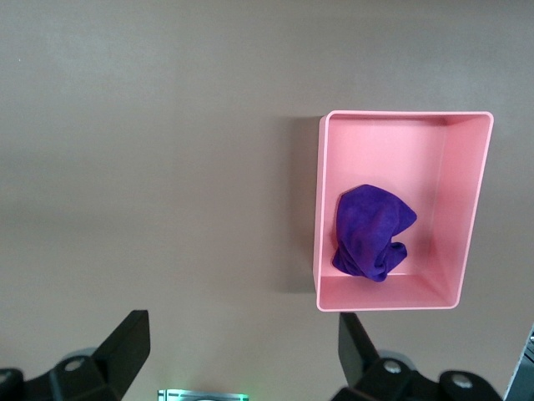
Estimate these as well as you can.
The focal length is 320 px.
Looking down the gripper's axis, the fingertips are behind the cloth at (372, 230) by 15 inches.
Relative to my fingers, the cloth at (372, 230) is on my right.
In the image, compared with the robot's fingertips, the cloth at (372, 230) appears higher.
